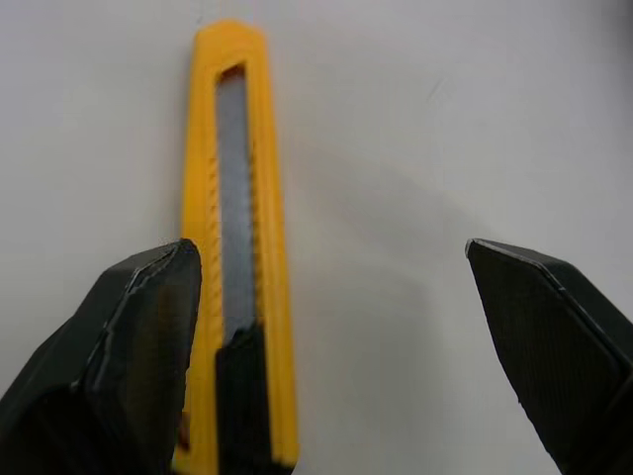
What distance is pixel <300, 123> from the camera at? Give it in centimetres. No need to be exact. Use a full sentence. In this image, the depth of pixel <300, 123> is roughly 13 cm.
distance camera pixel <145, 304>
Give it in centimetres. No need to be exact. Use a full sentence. The camera sees pixel <145, 304> at a depth of 6 cm.
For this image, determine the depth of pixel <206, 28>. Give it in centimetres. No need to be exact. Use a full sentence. Pixel <206, 28> appears at a camera distance of 13 cm.
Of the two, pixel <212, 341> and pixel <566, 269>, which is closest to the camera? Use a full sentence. Weighing pixel <212, 341> against pixel <566, 269> for camera distance, the nearer is pixel <566, 269>.
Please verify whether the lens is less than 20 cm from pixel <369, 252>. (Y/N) Y.
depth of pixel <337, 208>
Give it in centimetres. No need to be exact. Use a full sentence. The z-distance from the camera to pixel <337, 208> is 12 cm.
